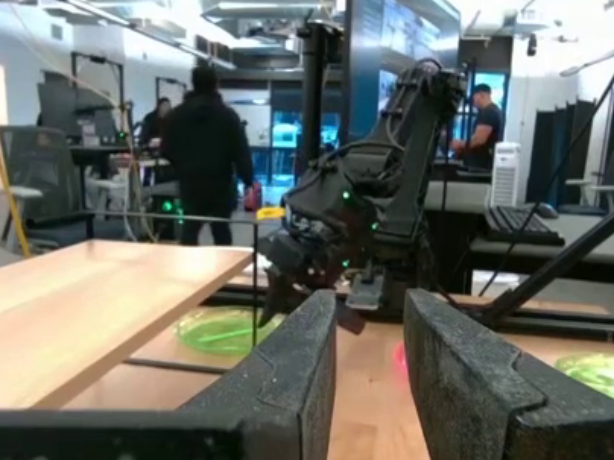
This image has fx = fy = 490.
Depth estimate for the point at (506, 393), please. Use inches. 2.4
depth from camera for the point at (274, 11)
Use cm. 489.2
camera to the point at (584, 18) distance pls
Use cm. 438.5
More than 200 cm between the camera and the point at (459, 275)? No
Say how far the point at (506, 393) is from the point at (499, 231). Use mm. 1042
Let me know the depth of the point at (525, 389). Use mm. 61
